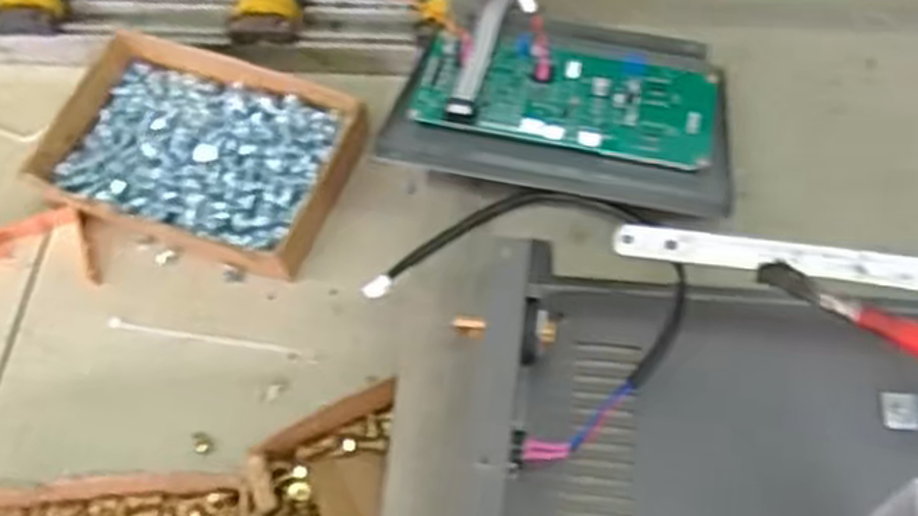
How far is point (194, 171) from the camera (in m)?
0.721
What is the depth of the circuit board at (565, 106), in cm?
65.5
